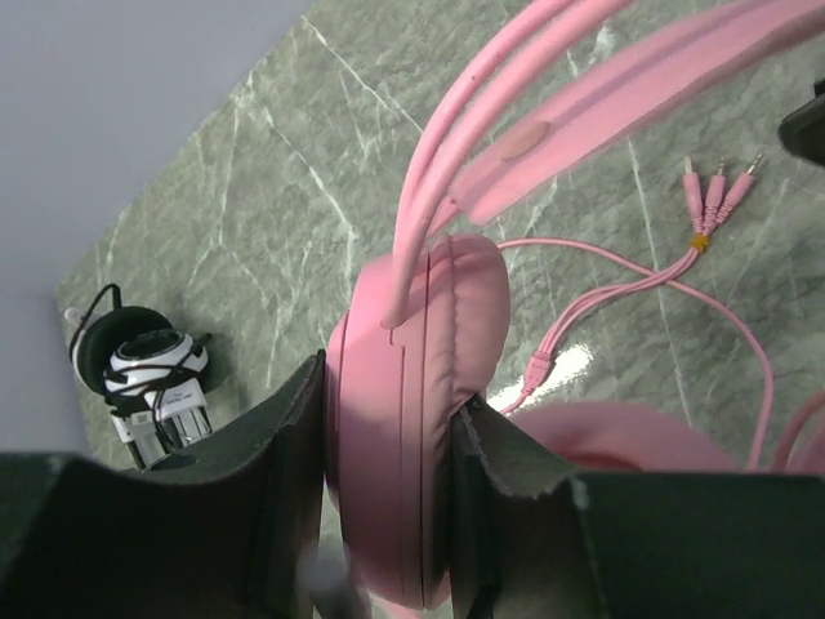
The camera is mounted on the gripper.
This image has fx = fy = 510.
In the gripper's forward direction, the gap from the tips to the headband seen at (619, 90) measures 0.4 inches.
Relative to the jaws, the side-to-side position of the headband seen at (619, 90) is 1.8 inches right.
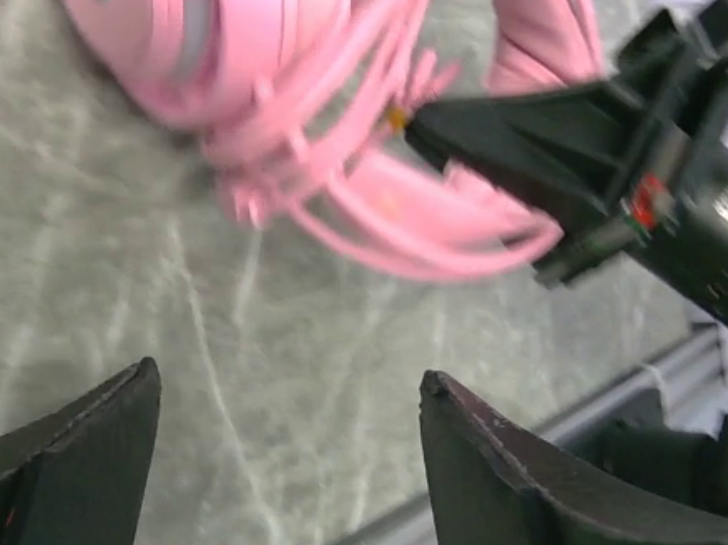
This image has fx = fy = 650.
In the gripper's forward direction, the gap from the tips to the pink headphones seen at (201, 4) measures 3.2 inches.
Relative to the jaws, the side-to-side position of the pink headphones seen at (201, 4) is 0.9 inches left.
